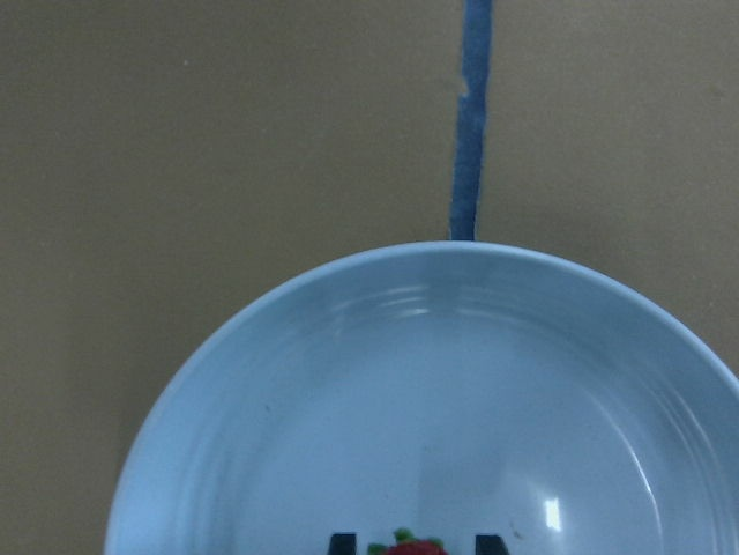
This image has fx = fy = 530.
How far does the camera sit from the surface at (94, 266) (mm)? Answer: 182 millimetres.
does the surface at (291, 228) sit further than 420 millimetres away from the lens
(Y/N) Answer: N.
Could you estimate how far the surface at (355, 65) is from the camera (mm)? Answer: 178 millimetres.
From this vantage point, how far off is the surface at (607, 339) (mm)? Answer: 161 millimetres.
depth from camera for the surface at (147, 36)
(in mm) Answer: 181 millimetres.
What's the camera depth reading for the surface at (176, 315) (mm)? Answer: 181 millimetres.
Is the gap between the camera and the surface at (135, 396) smaller than 110 millimetres? (Y/N) Answer: N.
